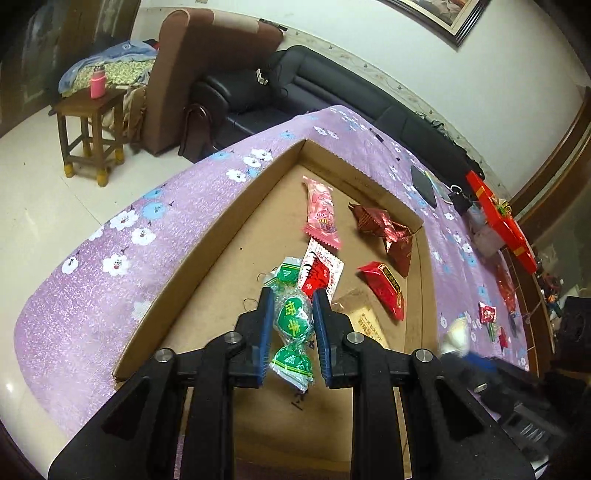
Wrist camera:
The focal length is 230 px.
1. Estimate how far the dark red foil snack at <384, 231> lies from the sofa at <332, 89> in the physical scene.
Best guess: 1.454 metres.
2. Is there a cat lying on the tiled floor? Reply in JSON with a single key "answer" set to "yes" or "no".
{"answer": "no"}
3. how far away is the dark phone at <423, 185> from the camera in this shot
The dark phone at <423, 185> sits about 0.509 metres away.
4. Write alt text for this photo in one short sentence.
A black gripper reaches over an open cardboard box of wrapped snacks on a floral tablecloth.
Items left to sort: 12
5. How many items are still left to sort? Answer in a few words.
12 items
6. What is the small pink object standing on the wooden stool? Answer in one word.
Bottle
